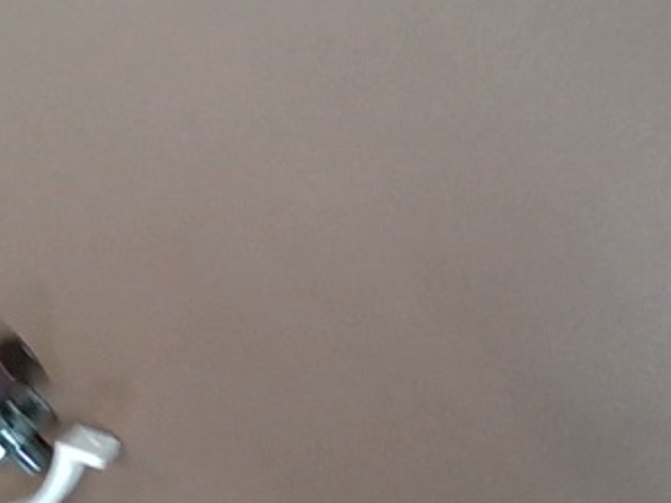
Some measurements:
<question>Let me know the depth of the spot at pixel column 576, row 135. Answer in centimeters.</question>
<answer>Approximately 41.7 cm.</answer>
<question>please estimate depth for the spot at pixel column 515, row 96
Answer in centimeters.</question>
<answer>Approximately 41.5 cm.</answer>
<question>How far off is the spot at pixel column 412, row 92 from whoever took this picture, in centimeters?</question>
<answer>Approximately 42.1 cm.</answer>
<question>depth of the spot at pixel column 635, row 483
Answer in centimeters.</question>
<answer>Approximately 45.9 cm.</answer>
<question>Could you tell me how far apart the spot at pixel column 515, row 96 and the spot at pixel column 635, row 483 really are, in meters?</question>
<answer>Approximately 0.210 m.</answer>
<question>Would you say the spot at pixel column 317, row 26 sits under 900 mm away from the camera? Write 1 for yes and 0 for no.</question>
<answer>1</answer>
